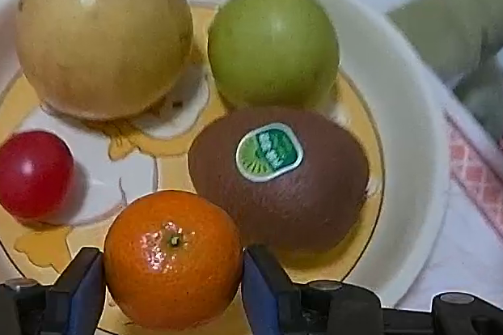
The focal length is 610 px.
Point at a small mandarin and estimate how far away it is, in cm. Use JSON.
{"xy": [174, 257], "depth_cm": 13.9}
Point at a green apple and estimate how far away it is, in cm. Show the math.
Location: (273, 44)
Endpoints: (207, 45), (339, 45)
Span in the image = 339 - 207 = 132 px
True span ≈ 5.1 cm
Depth = focal length * true span / span in the image = 610 * 5.1 / 132 = 23.6 cm
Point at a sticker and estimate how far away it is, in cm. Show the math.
Location: (270, 153)
Endpoints: (237, 166), (298, 138)
Span in the image = sqrt((298 - 237)^2 + (166 - 138)^2) = 67 px
True span ≈ 2.2 cm
Depth = focal length * true span / span in the image = 610 * 2.2 / 67 = 20.0 cm
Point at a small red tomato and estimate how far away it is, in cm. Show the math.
Location: (32, 173)
Endpoints: (32, 130), (32, 223)
Span in the image = 223 - 130 = 93 px
True span ≈ 3.3 cm
Depth = focal length * true span / span in the image = 610 * 3.3 / 93 = 21.6 cm
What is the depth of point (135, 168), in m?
0.237
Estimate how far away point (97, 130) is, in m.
0.247
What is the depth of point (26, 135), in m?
0.214
